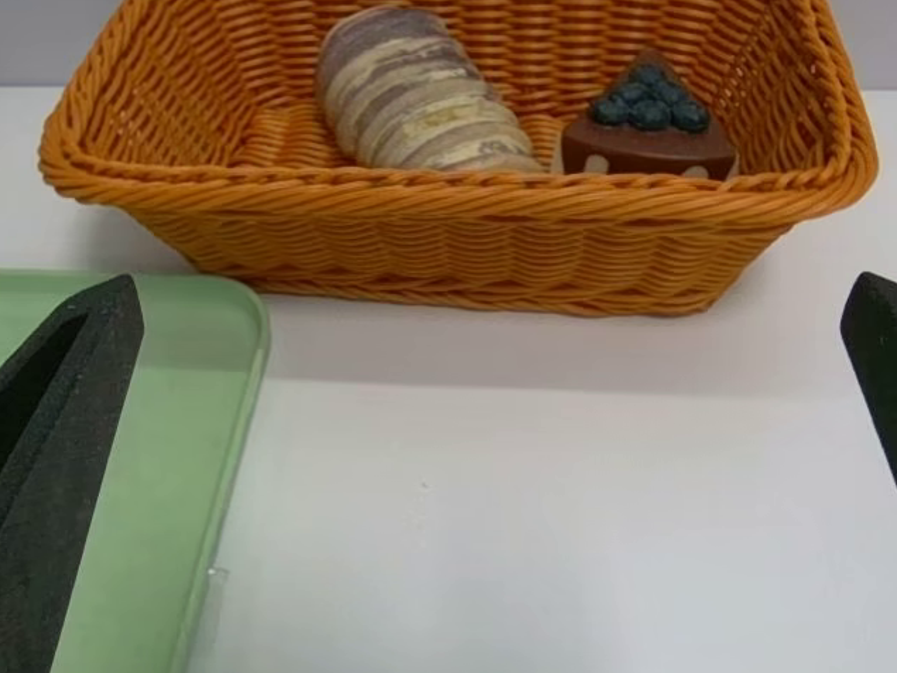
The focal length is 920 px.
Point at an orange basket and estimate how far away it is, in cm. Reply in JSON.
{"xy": [185, 130], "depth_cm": 42.0}
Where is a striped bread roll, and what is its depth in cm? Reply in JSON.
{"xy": [411, 106], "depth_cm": 38.7}
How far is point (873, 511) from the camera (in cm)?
31.4
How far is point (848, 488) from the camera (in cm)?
32.0
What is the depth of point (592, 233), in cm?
32.4
